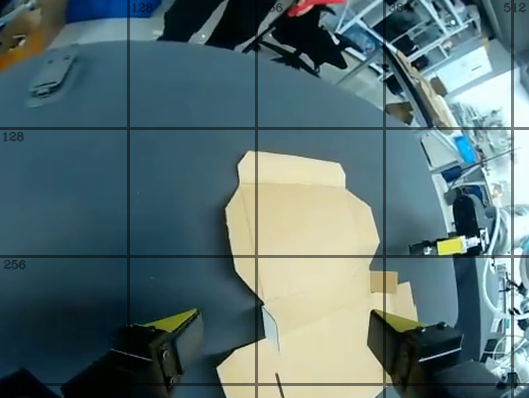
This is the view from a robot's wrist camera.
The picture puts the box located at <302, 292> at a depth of 10.4in.
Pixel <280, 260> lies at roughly 10.4in from the camera.
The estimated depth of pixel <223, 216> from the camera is 10.0in.
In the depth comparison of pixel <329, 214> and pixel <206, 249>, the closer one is pixel <206, 249>.
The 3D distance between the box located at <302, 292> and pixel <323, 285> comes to 1.4in.
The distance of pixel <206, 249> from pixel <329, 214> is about 7.4in.
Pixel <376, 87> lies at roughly 108.5in from the camera.
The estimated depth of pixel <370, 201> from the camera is 15.6in.
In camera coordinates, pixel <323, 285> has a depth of 11.1in.
